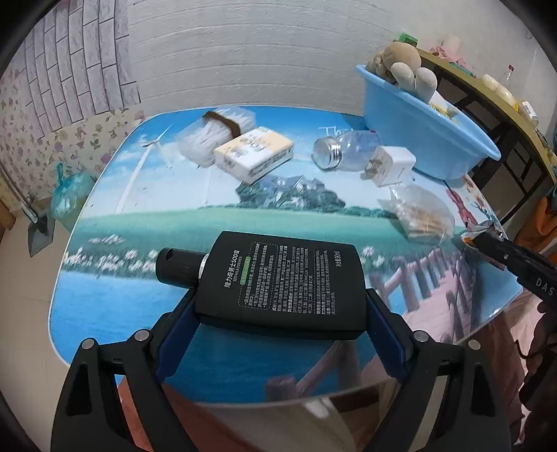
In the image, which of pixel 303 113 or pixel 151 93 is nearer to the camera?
pixel 303 113

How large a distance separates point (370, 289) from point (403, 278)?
6.2 centimetres

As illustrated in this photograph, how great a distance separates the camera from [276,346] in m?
0.11

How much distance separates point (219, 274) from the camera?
10.6cm

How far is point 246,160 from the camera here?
0.553 ft

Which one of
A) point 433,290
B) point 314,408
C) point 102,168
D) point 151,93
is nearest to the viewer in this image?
point 314,408

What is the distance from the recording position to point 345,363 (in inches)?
4.24

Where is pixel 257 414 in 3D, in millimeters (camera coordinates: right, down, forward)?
(-12, 102, 87)

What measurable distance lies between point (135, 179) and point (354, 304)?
8.81 inches

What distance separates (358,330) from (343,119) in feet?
1.02

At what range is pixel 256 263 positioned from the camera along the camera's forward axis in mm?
112

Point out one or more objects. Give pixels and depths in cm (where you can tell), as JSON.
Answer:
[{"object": "flat black lotion bottle", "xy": [278, 277], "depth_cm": 10.7}, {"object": "picture-printed table", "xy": [156, 225], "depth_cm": 15.1}, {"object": "white charger plug", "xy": [390, 167], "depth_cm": 17.9}, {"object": "cream box", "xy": [254, 153], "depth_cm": 17.6}, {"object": "clear bottle", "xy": [344, 150]}, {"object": "basin", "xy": [418, 129], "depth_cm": 18.4}]

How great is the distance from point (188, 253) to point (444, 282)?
205 mm

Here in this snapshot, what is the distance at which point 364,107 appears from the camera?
0.26 meters

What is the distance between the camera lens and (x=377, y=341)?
83 mm

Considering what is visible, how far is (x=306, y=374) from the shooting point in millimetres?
103

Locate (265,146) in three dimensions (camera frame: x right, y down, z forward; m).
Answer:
(-0.013, -0.079, 0.183)

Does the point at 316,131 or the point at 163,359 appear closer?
the point at 163,359
